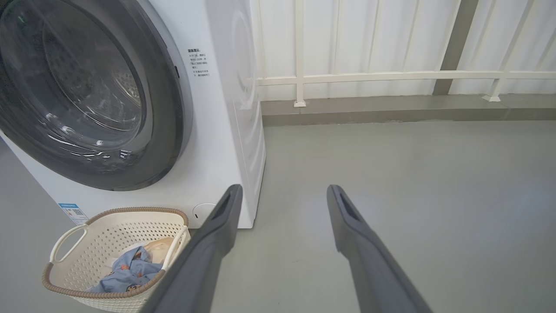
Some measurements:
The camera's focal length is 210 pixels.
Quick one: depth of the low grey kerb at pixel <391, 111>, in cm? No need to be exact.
114 cm.
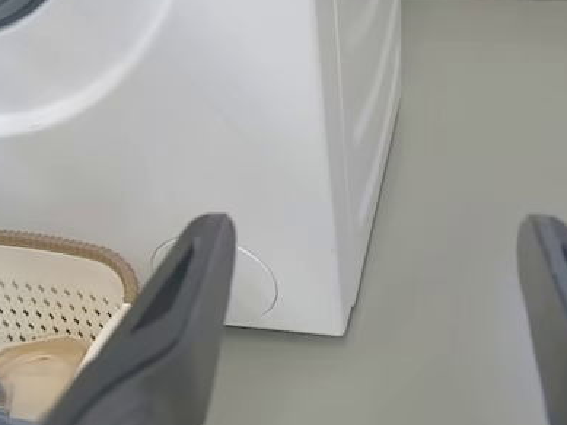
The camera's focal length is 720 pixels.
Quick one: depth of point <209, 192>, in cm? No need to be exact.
54 cm.
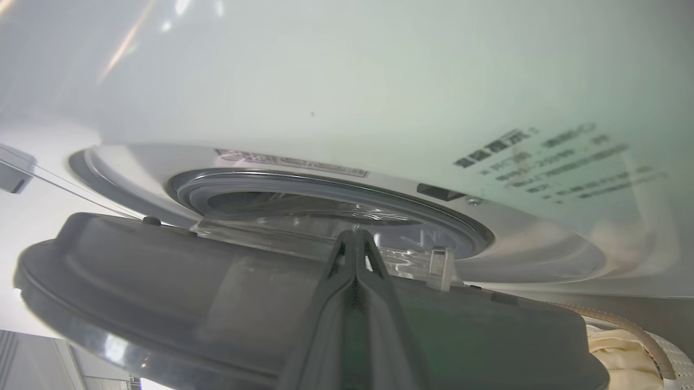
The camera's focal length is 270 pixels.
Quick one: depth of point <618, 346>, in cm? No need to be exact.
35 cm.
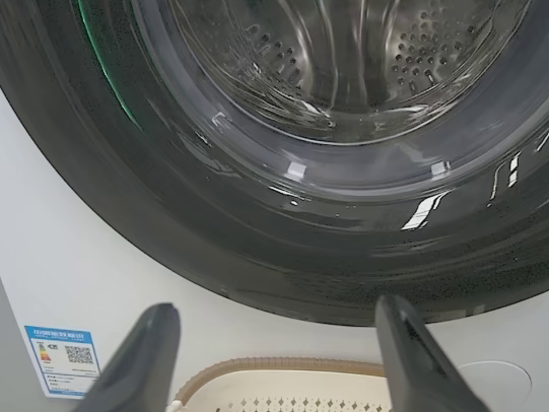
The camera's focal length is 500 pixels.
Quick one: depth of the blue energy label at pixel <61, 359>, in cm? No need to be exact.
51 cm.
